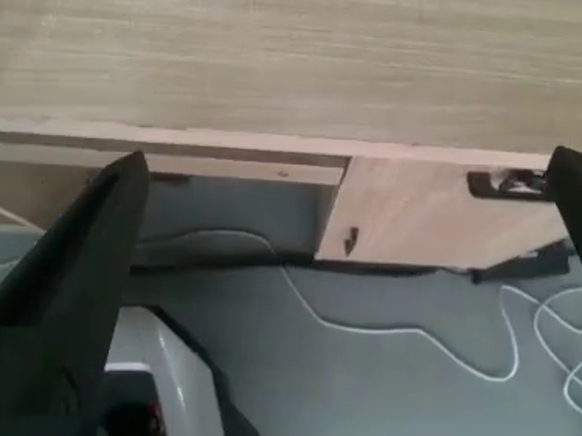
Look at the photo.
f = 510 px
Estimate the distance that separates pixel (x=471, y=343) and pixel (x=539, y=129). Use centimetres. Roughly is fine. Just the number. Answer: 78
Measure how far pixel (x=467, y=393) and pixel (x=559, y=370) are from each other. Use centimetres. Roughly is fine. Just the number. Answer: 21
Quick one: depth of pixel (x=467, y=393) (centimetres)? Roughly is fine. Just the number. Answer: 103
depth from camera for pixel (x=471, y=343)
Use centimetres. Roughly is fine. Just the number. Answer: 105
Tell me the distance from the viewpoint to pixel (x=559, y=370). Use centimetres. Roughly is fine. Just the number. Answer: 105
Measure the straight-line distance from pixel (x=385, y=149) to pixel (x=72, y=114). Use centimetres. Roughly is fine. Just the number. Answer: 23
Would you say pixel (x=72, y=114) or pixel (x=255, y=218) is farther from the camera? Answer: pixel (x=255, y=218)
